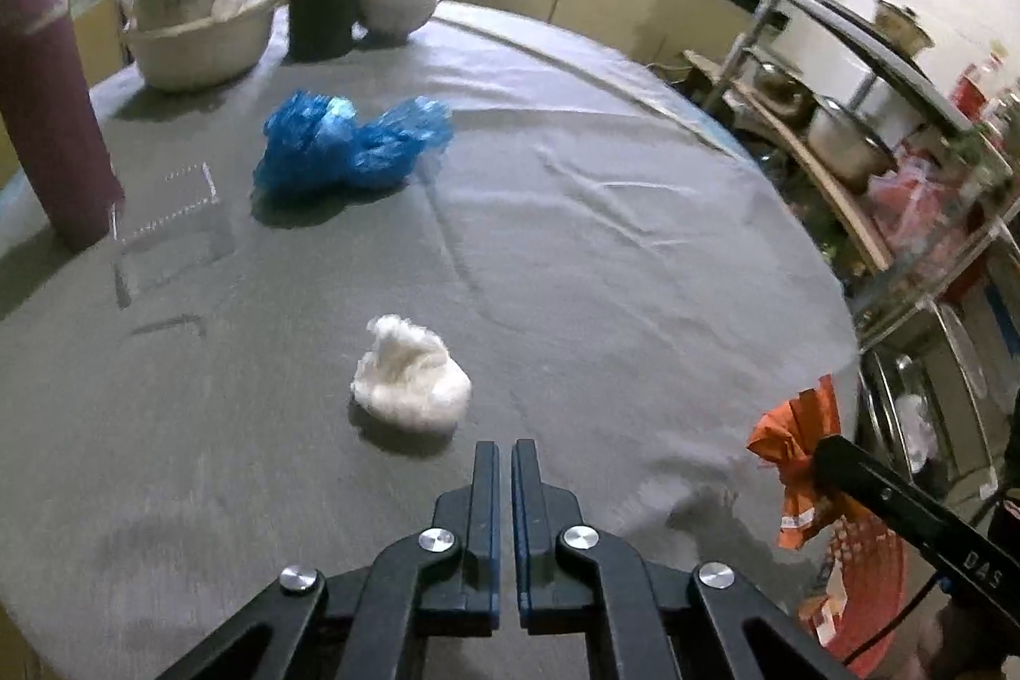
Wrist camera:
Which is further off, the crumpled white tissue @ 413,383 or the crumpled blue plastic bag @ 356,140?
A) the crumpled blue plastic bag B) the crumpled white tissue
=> A
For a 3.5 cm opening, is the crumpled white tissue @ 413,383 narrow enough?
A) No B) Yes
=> A
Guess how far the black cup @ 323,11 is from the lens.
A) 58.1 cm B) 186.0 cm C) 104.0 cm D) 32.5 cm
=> D
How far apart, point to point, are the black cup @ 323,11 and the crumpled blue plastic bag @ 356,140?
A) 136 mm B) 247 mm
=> B
